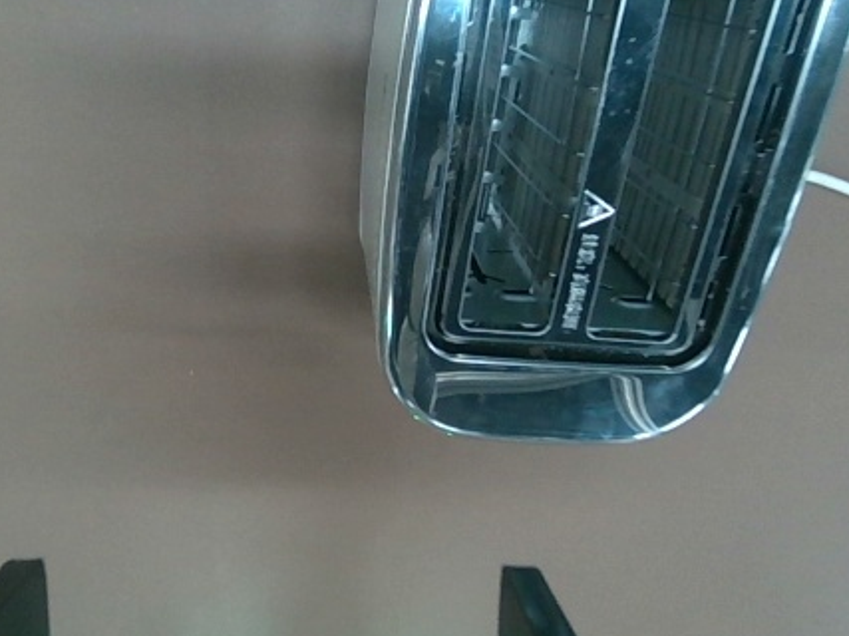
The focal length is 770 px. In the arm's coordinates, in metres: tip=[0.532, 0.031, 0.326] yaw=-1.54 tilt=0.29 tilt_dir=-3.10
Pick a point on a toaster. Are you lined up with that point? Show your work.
Toaster: at (615, 16)
Going straight down, the gripper lands at: (304, 187)
Gap right in the picture ≈ 0.111 m
Gap up in the picture ≈ 0.106 m
Picture right, in the arm's axes = (cos(yaw), sin(yaw)) = (cos(-1.54), sin(-1.54)) = (0.031, -1.000)
Picture up, in the arm's axes = (-sin(yaw), cos(yaw)) = (1.000, 0.031)
Move = gap right × picture right + gap up × picture up = 0.111 × (0.031, -1.000) + 0.106 × (1.000, 0.031) = (0.109, -0.108) m
New position = tip + move = (0.532, 0.031) + (0.109, -0.108) = (0.641, -0.077) m
Distance to move = √(0.109² + (-0.108)²) = 0.153 m
Lined up (within 0.02 m)? 0.153 ≥ 0.02, so no
